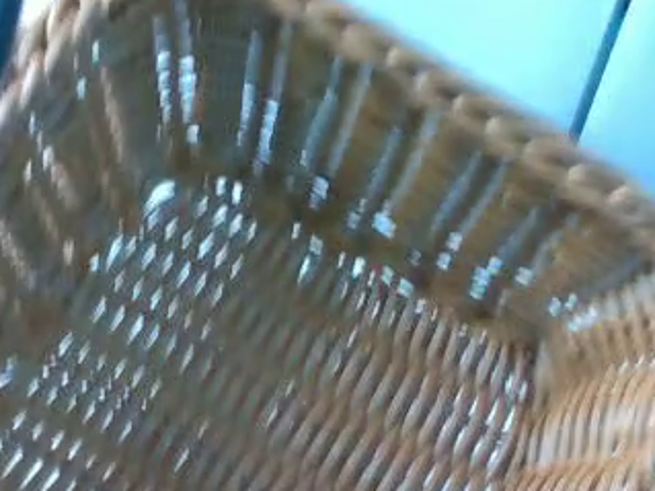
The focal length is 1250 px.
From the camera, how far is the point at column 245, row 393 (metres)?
0.344 metres

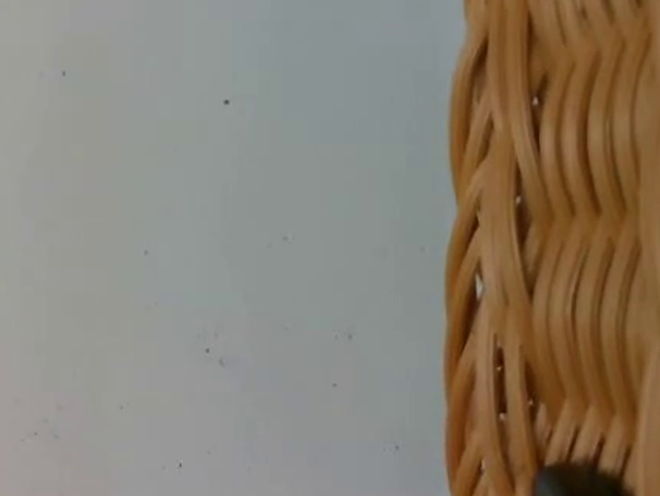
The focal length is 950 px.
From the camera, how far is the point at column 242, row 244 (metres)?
0.279 metres

